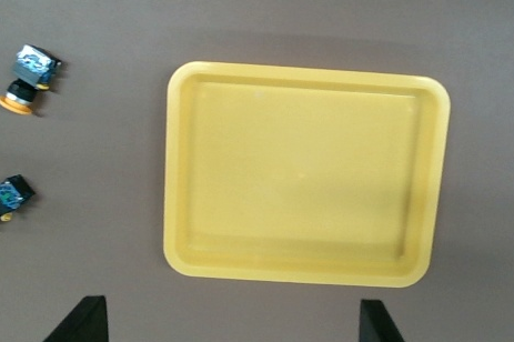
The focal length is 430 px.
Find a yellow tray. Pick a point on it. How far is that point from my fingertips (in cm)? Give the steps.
Where the fingertips would meet: at (238, 309), depth ≈ 16.4 cm
Yellow tray: at (304, 172), depth ≈ 54.3 cm
Forward = object depth - fingertip depth = 54.3 - 16.4 = 37.9 cm
Right of the fingertips ≈ 5.8 cm
Down from the fingertips ≈ -3.5 cm
Straight-line distance = sqrt(forward^2 + right^2 + down^2) = sqrt(37.9^2 + 5.8^2 + (-3.5)^2) = 38.5 cm
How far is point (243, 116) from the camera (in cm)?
53.1
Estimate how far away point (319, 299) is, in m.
0.569
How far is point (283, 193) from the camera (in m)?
0.547
